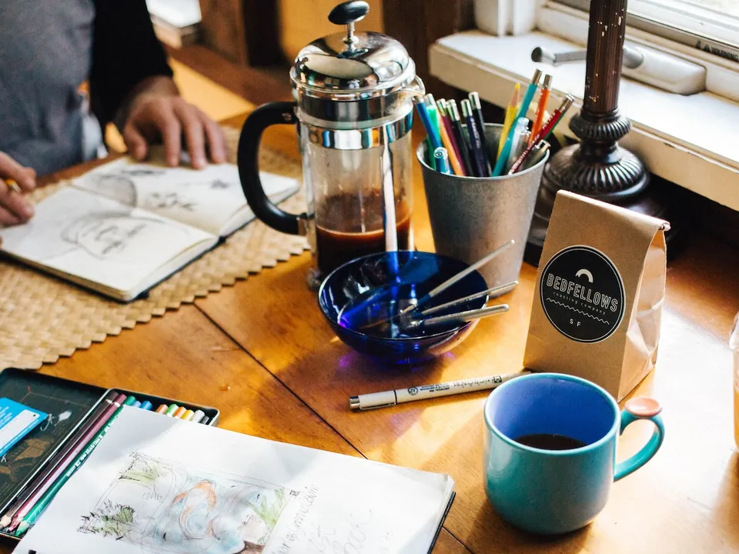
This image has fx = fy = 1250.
For a 6 cm opening, is the brown paper coffee bag narrow enough?
Answer: no
Give me a length estimate for the white marker pen seen at (428, 392). Use centimeters.
Answer: ~13.8 cm
Find the true width of the white marker pen seen at (428, 392). Use centimeters.
Answer: ~0.9 cm
Quick check: how far is the white marker pen seen at (428, 392) from the colored pencil set seen at (78, 458) (centimeters)?
Answer: ~26.6 cm
how far between the brown paper coffee bag seen at (598, 295) and the black pencil tin case seen at (10, 469)
Use centimeters.
Answer: ~44.9 cm
Depth to the colored pencil set seen at (78, 458), please. Use centimeters.
Answer: ~92.1 cm
